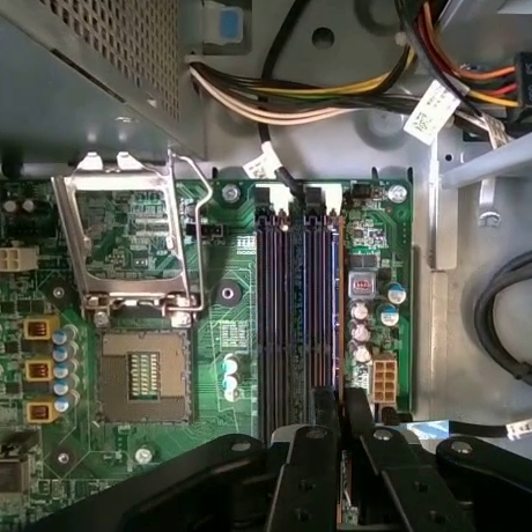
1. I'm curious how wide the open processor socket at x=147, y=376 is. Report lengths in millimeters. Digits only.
40
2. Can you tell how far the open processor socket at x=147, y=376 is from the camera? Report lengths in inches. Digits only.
7.9
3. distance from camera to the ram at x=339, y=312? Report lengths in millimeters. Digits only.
190
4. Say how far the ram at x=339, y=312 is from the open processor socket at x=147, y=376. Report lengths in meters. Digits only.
0.090
